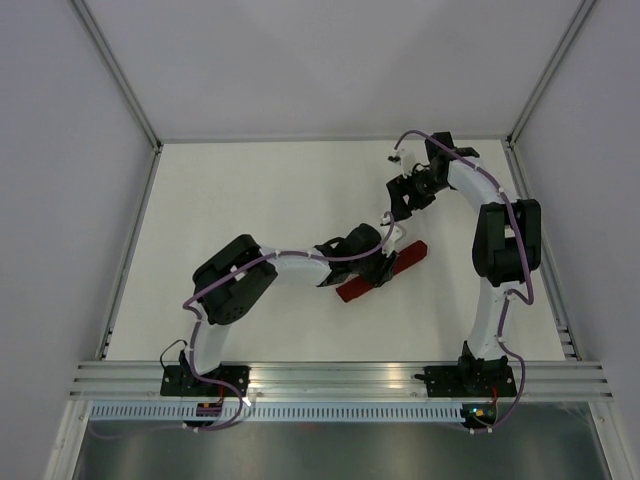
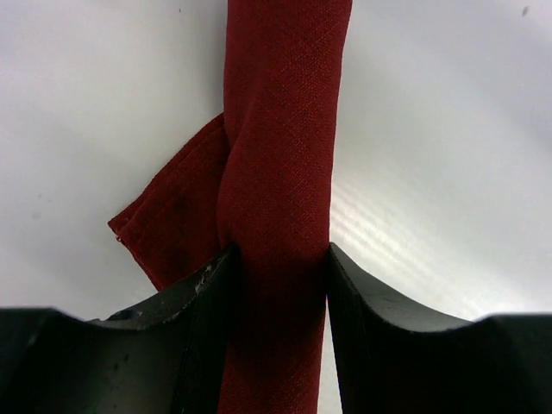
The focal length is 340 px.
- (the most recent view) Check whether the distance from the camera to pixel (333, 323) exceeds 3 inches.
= Yes
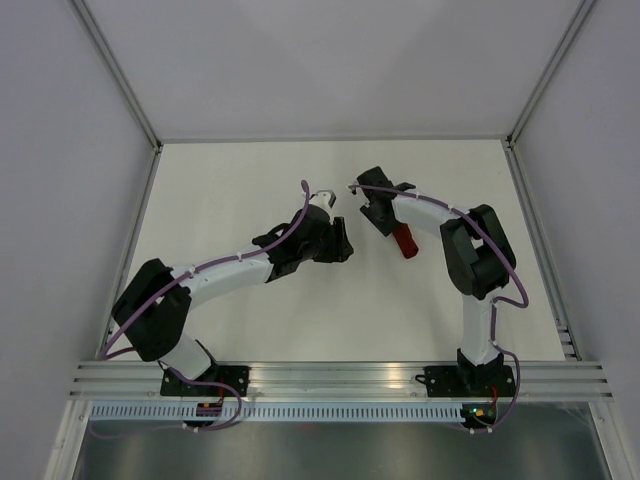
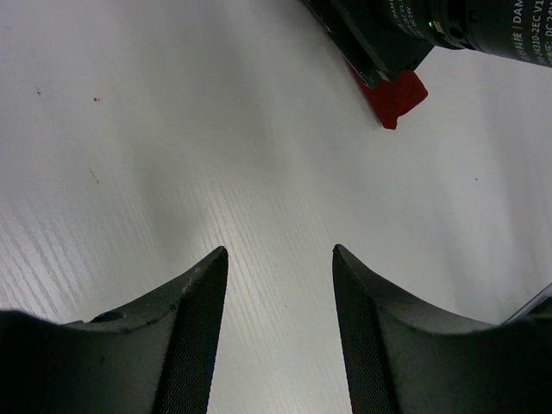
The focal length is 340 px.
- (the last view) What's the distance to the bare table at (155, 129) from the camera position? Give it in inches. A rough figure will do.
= 9
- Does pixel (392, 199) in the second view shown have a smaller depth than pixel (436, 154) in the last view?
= Yes
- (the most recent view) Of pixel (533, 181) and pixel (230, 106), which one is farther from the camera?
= pixel (533, 181)
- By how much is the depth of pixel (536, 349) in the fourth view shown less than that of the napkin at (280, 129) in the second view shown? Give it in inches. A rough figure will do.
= 4
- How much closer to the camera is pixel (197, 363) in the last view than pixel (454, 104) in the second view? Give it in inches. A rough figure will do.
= 3
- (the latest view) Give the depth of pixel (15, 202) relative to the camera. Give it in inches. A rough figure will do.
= 7
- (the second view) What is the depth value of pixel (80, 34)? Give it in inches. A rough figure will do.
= 6
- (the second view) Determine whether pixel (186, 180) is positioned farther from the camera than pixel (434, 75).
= No
